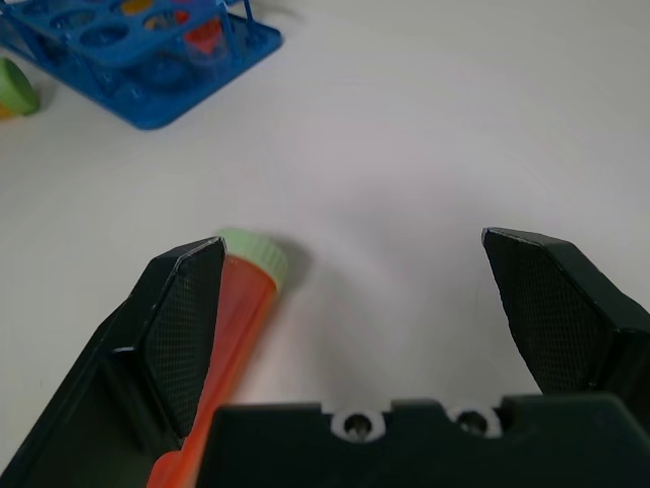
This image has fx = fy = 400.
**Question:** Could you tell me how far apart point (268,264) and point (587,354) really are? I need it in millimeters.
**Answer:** Around 118mm, point to point.

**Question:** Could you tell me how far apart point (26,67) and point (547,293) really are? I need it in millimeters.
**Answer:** Around 363mm, point to point.

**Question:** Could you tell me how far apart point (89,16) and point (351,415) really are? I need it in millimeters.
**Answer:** Around 294mm, point to point.

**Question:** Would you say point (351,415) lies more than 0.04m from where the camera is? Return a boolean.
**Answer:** true

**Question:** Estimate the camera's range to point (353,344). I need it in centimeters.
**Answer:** It's 14.9cm away.

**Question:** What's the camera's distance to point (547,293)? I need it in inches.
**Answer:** 2.9in from the camera.

